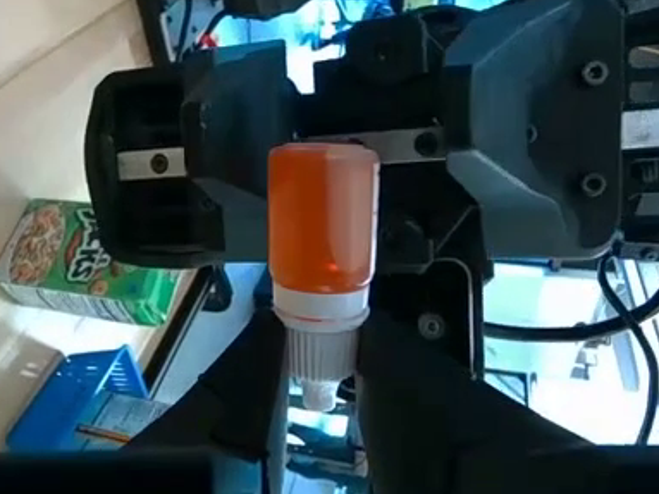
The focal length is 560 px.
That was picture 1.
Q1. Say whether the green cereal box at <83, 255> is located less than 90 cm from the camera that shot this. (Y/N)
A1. Y.

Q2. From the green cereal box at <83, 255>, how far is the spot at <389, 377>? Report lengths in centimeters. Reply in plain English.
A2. Roughly 34.3 cm in a straight line.

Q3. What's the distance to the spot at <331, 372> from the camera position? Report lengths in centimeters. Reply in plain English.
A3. It's about 10.0 cm away.

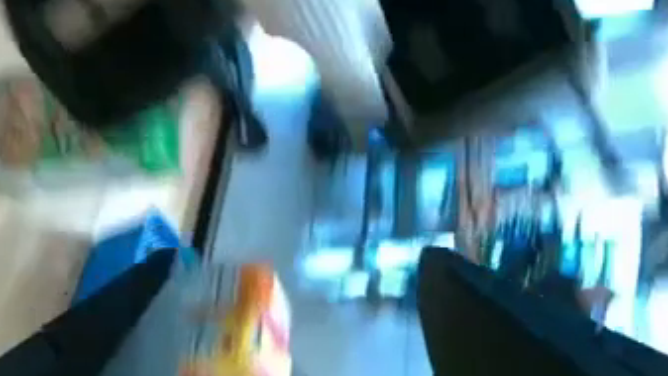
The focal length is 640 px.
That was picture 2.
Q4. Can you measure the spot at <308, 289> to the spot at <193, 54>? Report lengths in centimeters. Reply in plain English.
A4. approx 333.8 cm

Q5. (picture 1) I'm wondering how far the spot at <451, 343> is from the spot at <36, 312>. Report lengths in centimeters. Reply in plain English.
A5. They're about 36.6 cm apart.

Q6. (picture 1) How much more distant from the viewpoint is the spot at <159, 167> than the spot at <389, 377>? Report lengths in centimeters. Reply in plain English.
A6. 9.0 cm behind.

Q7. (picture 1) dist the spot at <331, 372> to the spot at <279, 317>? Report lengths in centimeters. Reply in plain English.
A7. I'd say 1.3 cm.

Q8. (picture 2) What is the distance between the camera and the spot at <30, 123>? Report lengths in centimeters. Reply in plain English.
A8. The spot at <30, 123> sits about 37.7 cm away.

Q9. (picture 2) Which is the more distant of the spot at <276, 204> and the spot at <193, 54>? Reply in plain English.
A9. The spot at <276, 204> lies farther out.

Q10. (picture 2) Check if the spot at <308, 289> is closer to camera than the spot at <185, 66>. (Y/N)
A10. N.

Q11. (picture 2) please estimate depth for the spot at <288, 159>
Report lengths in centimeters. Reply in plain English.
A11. 340.7 cm from the camera.

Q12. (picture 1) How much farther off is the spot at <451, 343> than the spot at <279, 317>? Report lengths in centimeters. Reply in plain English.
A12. 8.2 cm.

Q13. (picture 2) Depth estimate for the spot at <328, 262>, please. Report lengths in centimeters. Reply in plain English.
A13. 373.8 cm, roughly.

